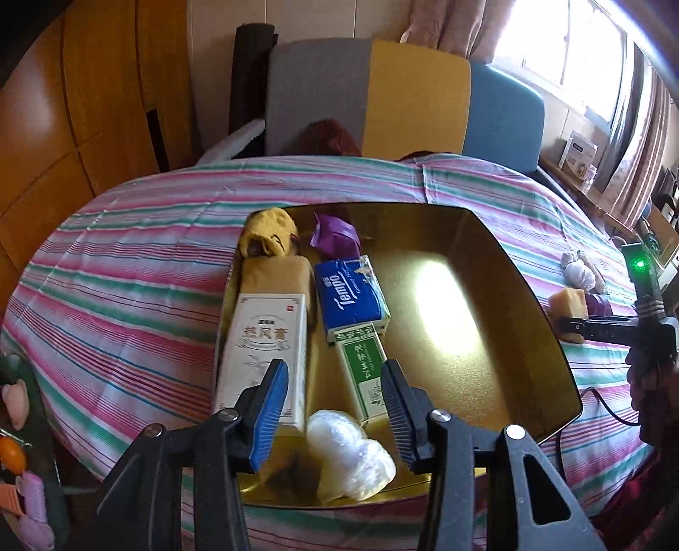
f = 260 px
I need to know: is the surface at (441,294) over 600 mm from the camera?
Options: Yes | No
Answer: No
Need the camera-distance difference: the surface at (255,238) minus the surface at (219,341).
Options: 117 mm | 37 mm | 66 mm
Answer: 66 mm
Which sits closer to the camera, the surface at (274,376) or the surface at (530,275), in this frame?
Options: the surface at (530,275) | the surface at (274,376)
Answer: the surface at (274,376)
Which one is farther, camera-wise: the surface at (410,480) or the surface at (471,128)?
Options: the surface at (471,128) | the surface at (410,480)
Answer: the surface at (471,128)
How far do you reckon the surface at (255,238) is from the surface at (471,128)?
Options: 539 mm | 957 mm | 172 mm | 304 mm
Answer: 957 mm
